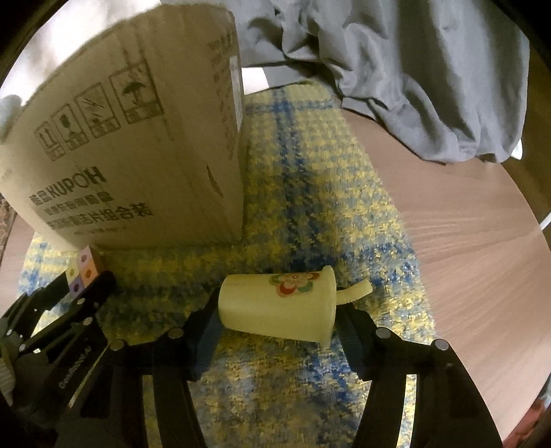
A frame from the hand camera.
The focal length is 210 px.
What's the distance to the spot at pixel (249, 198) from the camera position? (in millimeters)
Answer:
179 millimeters.
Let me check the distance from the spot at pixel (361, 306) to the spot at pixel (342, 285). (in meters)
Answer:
0.020 meters.
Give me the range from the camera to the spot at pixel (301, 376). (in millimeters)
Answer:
106 millimeters.
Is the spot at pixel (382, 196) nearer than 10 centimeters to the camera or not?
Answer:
No.
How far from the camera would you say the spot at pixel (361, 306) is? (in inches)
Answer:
5.0 inches.
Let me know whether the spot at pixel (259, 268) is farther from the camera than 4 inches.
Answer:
Yes.
